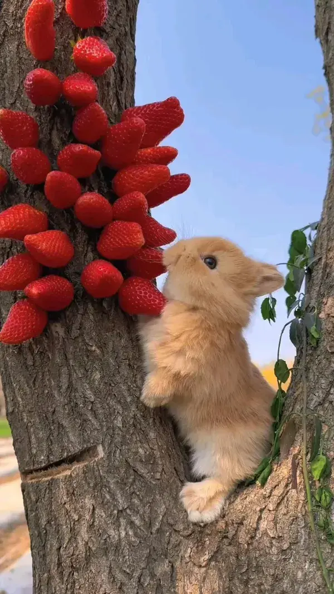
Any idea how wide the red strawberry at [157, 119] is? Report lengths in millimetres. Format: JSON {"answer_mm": 26}
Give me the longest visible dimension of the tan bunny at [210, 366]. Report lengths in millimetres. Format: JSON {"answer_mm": 194}
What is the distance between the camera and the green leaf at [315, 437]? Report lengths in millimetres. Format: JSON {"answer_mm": 376}
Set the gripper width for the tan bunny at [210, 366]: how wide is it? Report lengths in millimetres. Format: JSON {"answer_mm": 75}
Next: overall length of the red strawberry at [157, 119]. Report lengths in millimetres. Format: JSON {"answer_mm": 43}
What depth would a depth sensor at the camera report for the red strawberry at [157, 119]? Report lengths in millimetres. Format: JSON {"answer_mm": 439}
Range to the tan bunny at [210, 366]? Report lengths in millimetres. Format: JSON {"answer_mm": 435}
